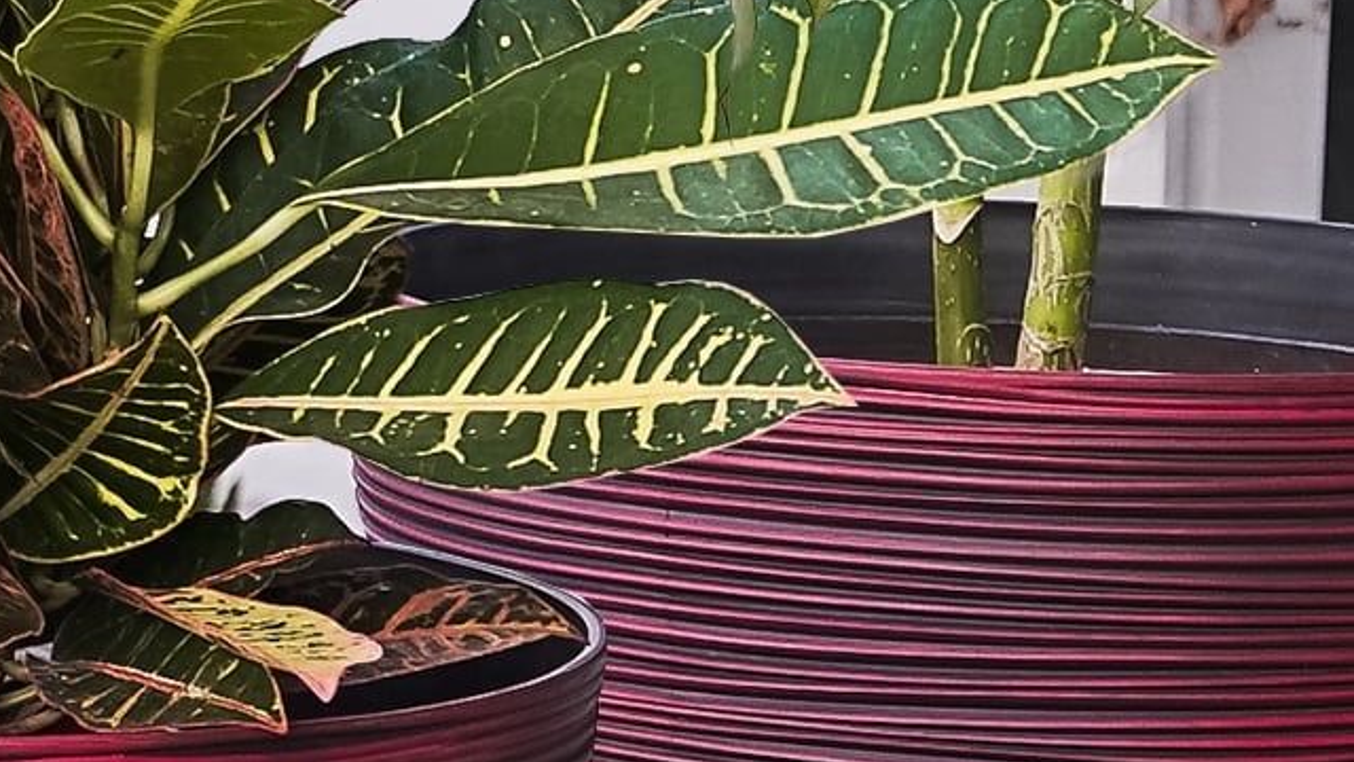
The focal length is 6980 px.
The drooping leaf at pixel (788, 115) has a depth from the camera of 1668mm.
